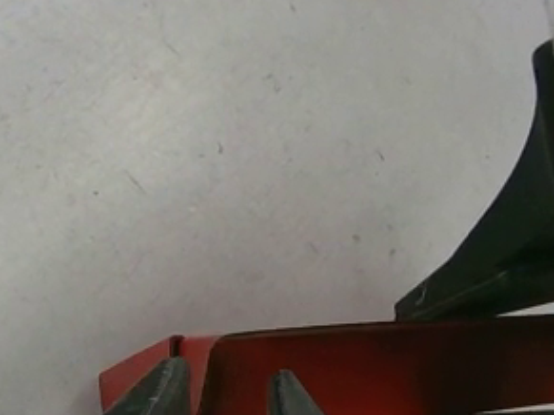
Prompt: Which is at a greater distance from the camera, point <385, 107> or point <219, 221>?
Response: point <385, 107>

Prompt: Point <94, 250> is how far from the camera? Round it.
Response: 24 centimetres

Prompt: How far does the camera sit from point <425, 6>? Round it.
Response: 34 centimetres

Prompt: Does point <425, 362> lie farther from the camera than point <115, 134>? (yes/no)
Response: no

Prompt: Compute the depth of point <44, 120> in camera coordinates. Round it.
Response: 25 centimetres

